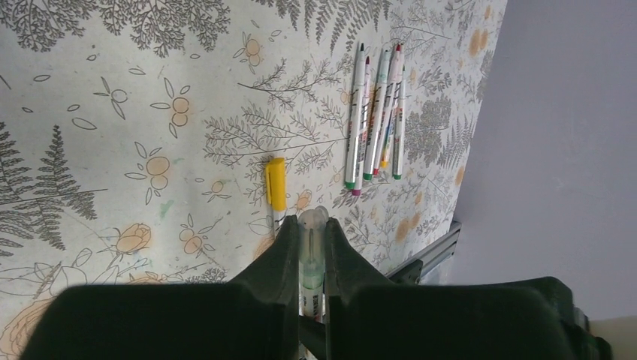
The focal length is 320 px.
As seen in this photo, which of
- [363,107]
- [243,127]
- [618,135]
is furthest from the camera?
[618,135]

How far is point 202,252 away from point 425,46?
329 millimetres

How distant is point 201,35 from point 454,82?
396 millimetres

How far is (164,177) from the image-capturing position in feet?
0.613

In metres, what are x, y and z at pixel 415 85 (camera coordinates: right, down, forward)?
(0.113, -0.116, 0.383)

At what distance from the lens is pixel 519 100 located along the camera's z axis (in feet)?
1.945

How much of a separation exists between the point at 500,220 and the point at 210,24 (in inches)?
25.96

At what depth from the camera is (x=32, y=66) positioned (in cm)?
13.2

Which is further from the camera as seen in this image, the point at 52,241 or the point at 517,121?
the point at 517,121

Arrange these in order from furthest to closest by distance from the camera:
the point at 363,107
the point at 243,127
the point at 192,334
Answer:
the point at 363,107 > the point at 243,127 > the point at 192,334

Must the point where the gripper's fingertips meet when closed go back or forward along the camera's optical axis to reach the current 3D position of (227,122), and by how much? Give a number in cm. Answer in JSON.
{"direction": "forward", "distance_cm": 5.9}

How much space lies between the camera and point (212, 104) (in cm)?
19.7

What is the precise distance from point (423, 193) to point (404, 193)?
7.0cm

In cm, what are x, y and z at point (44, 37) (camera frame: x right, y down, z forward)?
(-11.4, -6.0, 13.2)

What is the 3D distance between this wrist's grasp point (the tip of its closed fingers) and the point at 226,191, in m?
0.097

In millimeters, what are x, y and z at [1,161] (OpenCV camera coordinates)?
(-132, -9, 133)

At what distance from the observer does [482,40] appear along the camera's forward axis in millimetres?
512

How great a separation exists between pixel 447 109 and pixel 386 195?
17.8 cm

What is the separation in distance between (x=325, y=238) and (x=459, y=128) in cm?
49.7

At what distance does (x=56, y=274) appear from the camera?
0.522ft

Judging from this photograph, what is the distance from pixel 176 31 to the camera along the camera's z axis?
0.169m

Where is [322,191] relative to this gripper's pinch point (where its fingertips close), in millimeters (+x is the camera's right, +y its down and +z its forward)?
(4, -11, 155)

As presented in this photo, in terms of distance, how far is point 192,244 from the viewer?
0.214 meters

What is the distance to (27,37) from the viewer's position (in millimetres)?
128

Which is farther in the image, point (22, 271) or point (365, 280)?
point (22, 271)

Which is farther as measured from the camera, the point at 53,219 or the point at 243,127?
the point at 243,127

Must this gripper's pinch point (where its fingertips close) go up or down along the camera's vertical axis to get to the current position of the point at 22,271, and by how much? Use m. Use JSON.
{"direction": "down", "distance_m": 0.022}
